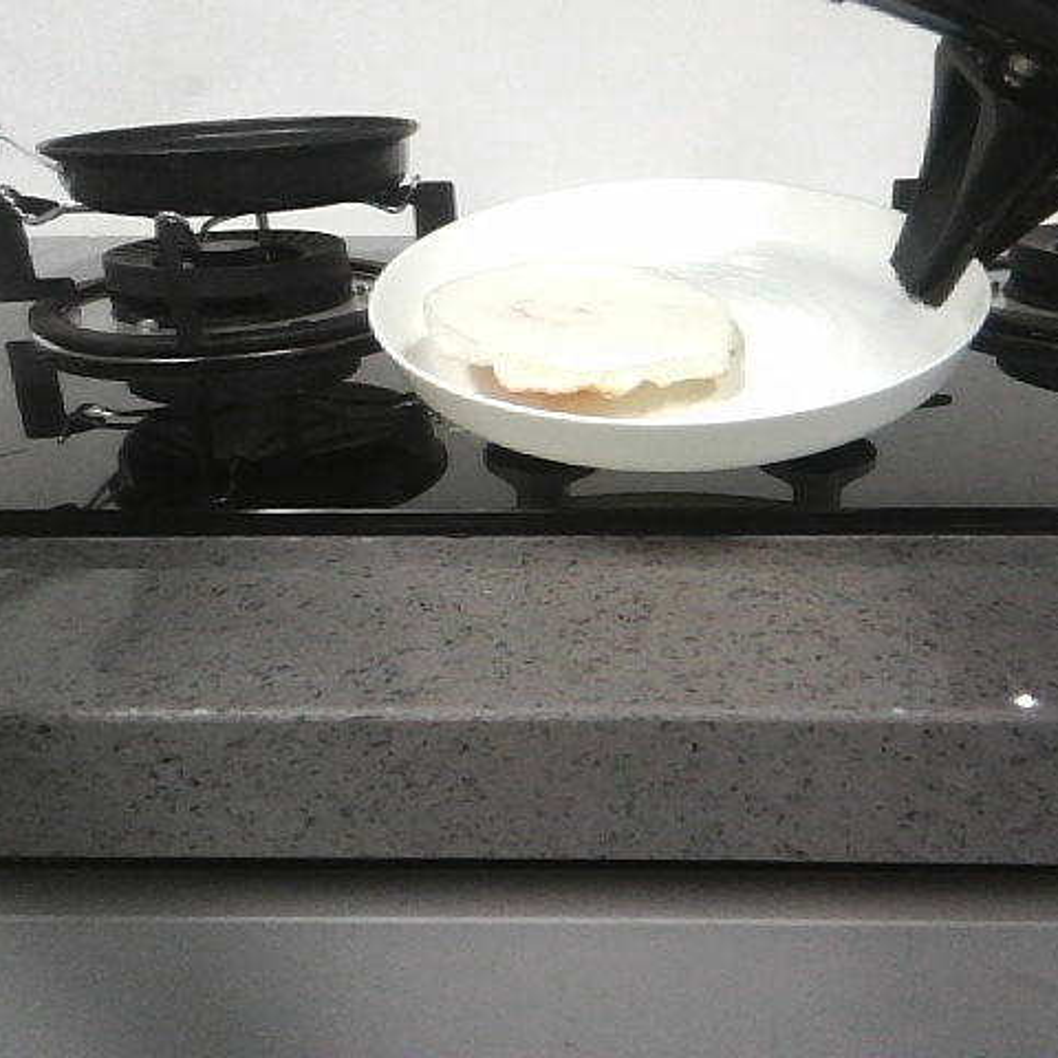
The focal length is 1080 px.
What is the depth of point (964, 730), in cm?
23.2
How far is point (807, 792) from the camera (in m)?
0.238
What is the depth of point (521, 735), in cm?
23.3
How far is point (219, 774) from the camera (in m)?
0.239
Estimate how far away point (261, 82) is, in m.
0.755
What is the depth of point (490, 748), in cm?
23.5
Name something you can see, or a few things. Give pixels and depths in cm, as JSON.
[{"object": "fried egg", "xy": [607, 314], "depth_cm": 42.4}, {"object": "white round plate", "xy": [607, 314], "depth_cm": 42.4}, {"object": "black glass gas cooktop", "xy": [217, 373], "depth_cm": 44.9}]
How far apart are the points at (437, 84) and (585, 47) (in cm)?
10.6
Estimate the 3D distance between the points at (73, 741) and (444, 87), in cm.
62.7
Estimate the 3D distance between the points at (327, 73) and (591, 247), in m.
0.456
